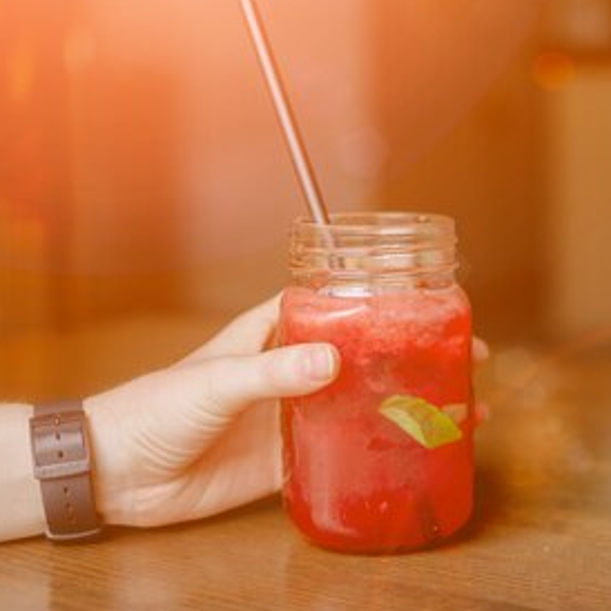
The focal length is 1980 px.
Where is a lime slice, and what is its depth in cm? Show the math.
Position in the image: (422, 420)
Edge pixels: (382, 402), (458, 440)
Size in the image = √((458 - 382)² + (440 - 402)²) = 85 px
Physical size ≈ 3.3 cm
Depth = focal length · physical size / size in the image = 1980 · 3.3 / 85 = 76.9 cm
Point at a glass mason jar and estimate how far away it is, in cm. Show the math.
Position in the image: (382, 384)
Edge pixels: (377, 215), (382, 549)
Size in the image = √((382 - 377)² + (549 - 215)²) = 334 px
Physical size ≈ 13.1 cm
Depth = focal length · physical size / size in the image = 1980 · 13.1 / 334 = 77.7 cm
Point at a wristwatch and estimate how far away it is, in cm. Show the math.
Position in the image: (63, 471)
Edge pixels: (54, 402), (74, 540)
Size in the image = √((74 - 54)² + (540 - 402)²) = 139 px
Physical size ≈ 5.6 cm
Depth = focal length · physical size / size in the image = 1980 · 5.6 / 139 = 79.8 cm
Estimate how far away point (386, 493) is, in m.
0.774
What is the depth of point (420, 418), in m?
0.766
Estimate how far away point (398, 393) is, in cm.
76.9
